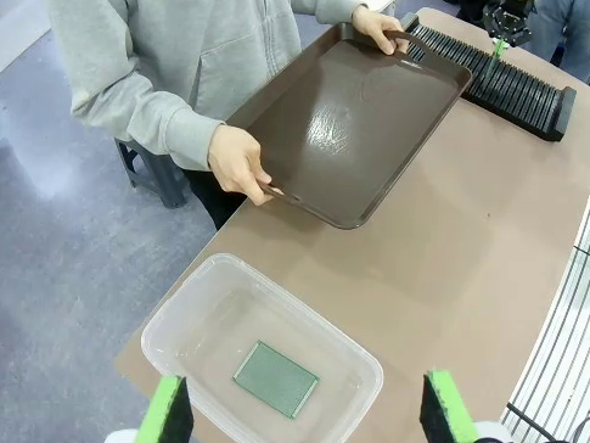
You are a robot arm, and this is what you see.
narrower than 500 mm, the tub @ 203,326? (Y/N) Y
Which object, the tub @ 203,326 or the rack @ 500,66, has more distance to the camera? the rack
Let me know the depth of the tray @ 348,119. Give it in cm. roughly 69.5 cm
